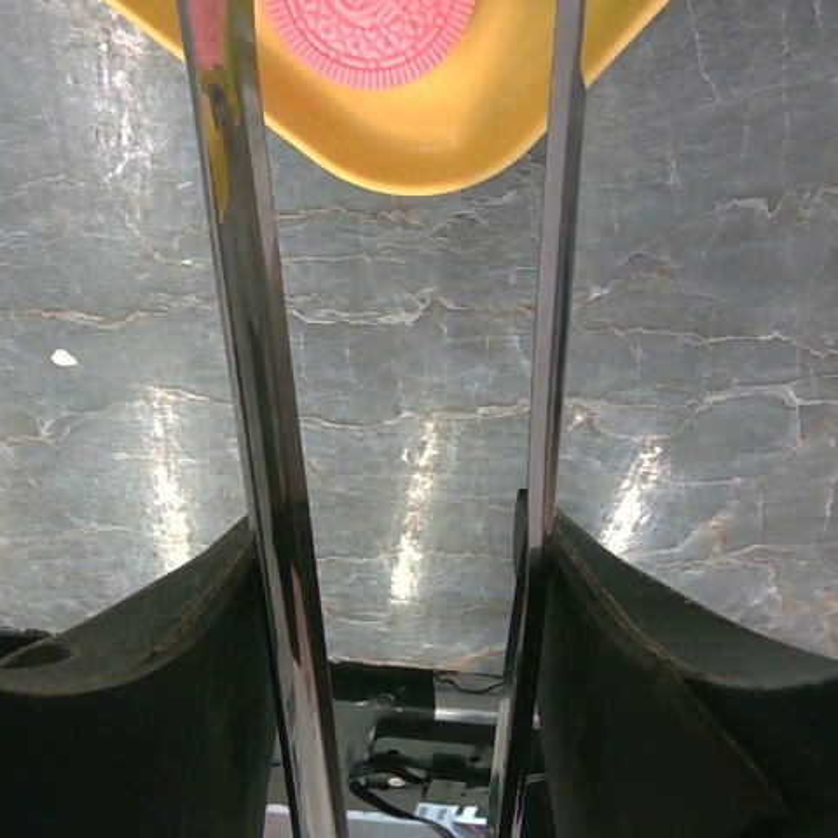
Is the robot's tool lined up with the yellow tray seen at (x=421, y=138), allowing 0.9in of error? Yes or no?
No
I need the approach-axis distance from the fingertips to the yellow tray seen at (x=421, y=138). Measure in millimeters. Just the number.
79
